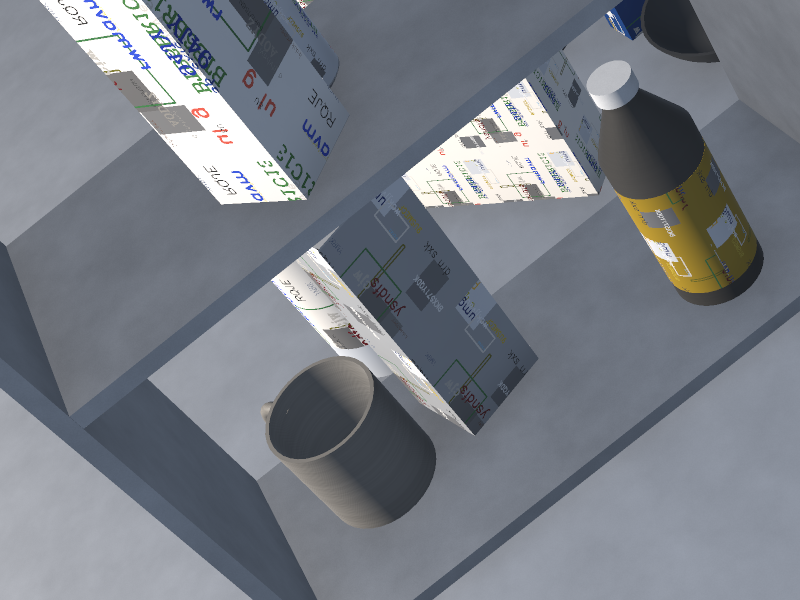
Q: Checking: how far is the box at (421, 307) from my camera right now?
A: 99.7 cm.
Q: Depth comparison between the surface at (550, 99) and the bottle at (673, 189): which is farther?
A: The surface at (550, 99).
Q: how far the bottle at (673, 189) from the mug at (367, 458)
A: 27.5 cm.
